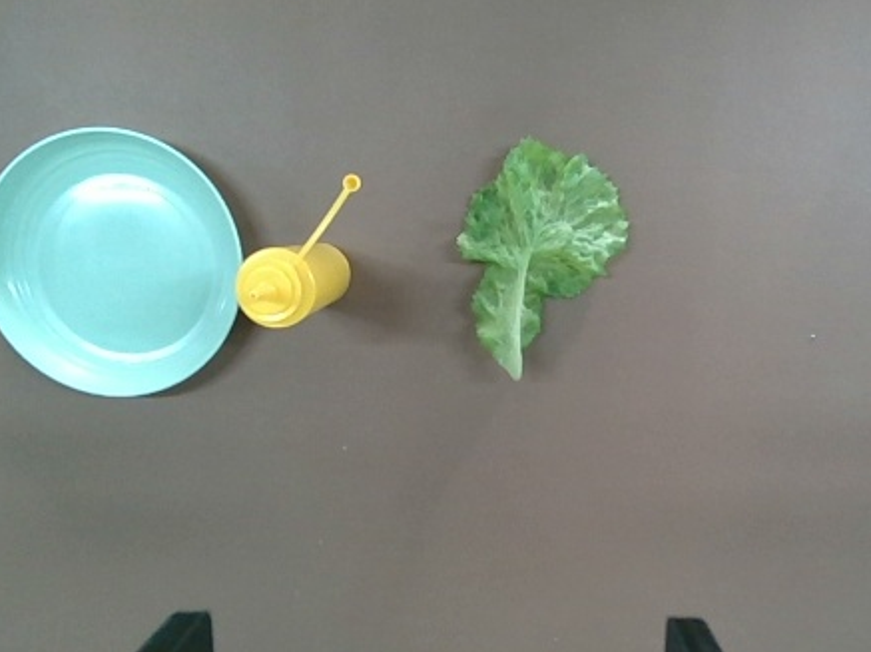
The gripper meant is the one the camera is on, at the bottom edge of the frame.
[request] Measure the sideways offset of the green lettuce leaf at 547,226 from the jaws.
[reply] 5.2 cm right.
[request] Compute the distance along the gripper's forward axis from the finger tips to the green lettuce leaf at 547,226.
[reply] 42.5 cm.
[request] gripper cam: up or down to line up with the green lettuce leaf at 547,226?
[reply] Up.
